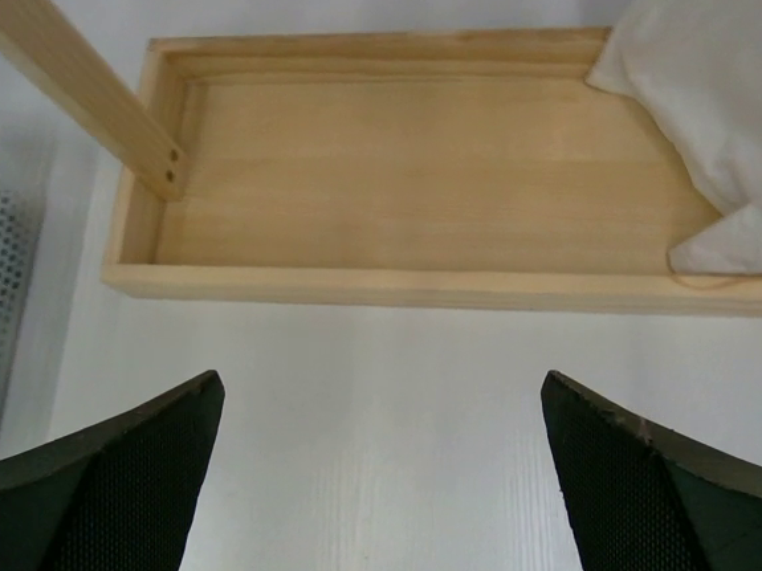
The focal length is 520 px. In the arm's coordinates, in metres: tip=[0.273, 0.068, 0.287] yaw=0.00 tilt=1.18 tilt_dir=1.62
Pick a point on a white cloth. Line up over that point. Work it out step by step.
White cloth: pixel (718, 61)
Where the gripper would land: (422, 441)
Gap right in the image ≈ 0.223 m
Gap up in the image ≈ 0.260 m
Image right, in the arm's axes = (cos(yaw), sin(yaw)) = (cos(0.00), sin(0.00)) = (1.000, 0.000)
Image up, in the arm's axes = (-sin(yaw), cos(yaw)) = (0.000, 1.000)
Move = gap right × image right + gap up × image up = 0.223 × (1.000, 0.000) + 0.260 × (0.000, 1.000) = (0.223, 0.260) m
New position = tip + move = (0.273, 0.068) + (0.223, 0.260) = (0.496, 0.328) m
Length of the move = √(0.223² + 0.260²) = 0.343 m
Lined up before the move (within 0.02 m)? 0.343 ≥ 0.02, so no
